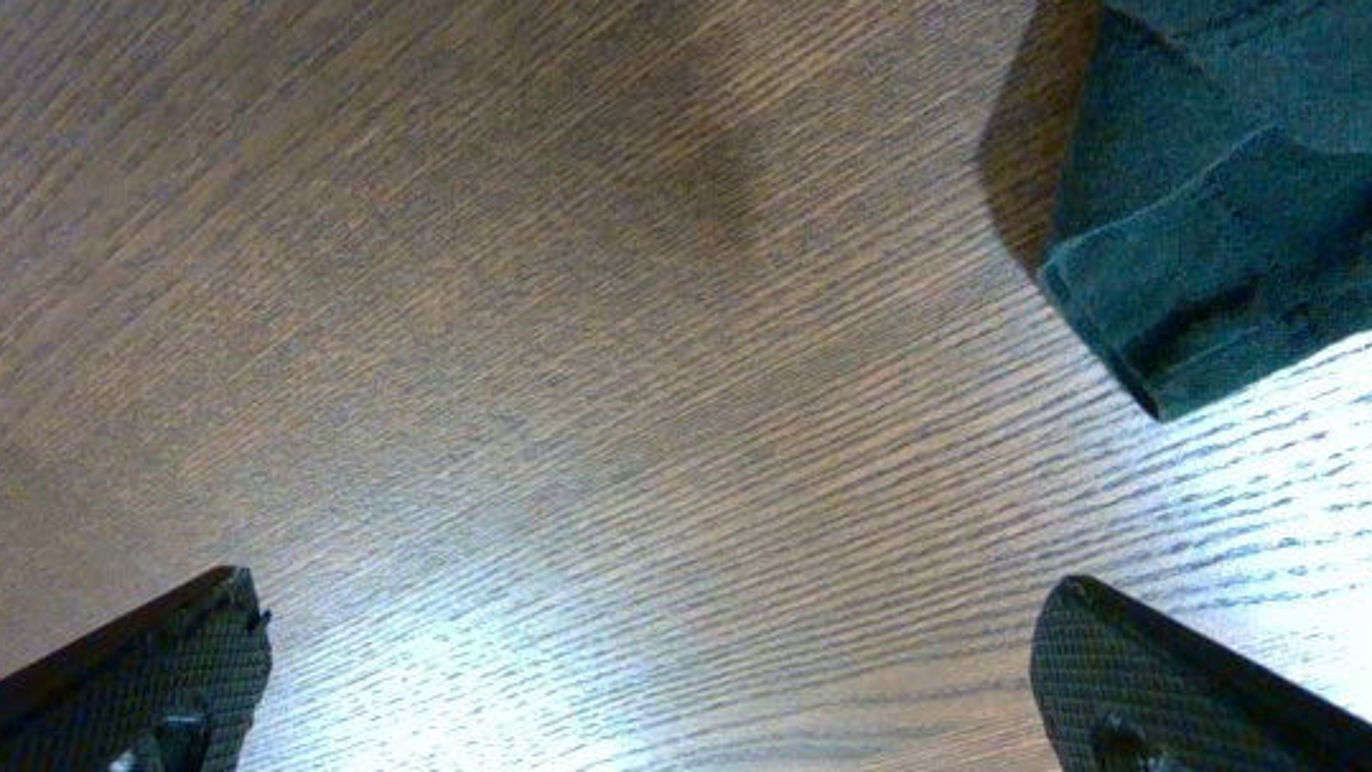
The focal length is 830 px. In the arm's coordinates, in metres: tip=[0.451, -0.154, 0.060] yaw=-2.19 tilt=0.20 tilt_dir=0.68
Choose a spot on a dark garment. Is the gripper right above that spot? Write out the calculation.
Dark garment: at (1263, 207)
Where the gripper would land: (716, 371)
Offset right in the picture ≈ 0.082 m
Offset up in the picture ≈ 0.037 m
Picture right, in the arm's axes = (cos(yaw), sin(yaw)) = (cos(-2.19), sin(-2.19)) = (-0.580, -0.814)
Picture up, in the arm's axes = (-sin(yaw), cos(yaw)) = (0.814, -0.580)
Move = offset right × picture right + offset up × picture up = 0.082 × (-0.580, -0.814) + 0.037 × (0.814, -0.580) = (-0.017, -0.088) m
Goal = tip + move = (0.451, -0.154) + (-0.017, -0.088) = (0.434, -0.242) m
Length of the move = √((-0.017)² + (-0.088)²) = 0.090 m
Lined up (within 0.02 m)? 0.090 ≥ 0.02, so no
